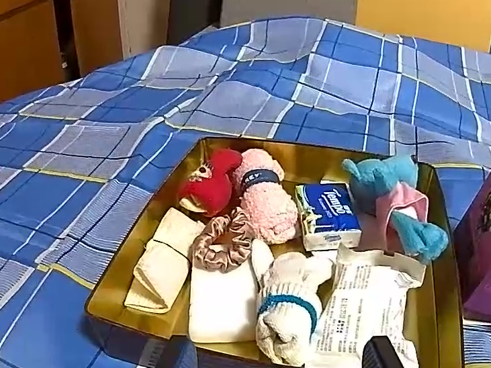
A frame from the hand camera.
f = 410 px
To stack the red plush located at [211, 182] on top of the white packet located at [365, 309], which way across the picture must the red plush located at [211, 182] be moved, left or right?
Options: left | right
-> right
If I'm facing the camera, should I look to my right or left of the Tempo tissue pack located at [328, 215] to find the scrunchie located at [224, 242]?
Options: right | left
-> right
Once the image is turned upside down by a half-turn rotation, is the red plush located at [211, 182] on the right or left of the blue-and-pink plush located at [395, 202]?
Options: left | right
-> right
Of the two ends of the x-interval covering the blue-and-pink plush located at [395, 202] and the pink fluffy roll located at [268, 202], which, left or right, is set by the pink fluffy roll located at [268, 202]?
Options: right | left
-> left
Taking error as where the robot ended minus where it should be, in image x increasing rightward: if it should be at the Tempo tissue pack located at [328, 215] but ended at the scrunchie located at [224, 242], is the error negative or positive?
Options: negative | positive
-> negative
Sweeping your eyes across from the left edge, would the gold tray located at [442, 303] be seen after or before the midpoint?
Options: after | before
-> after
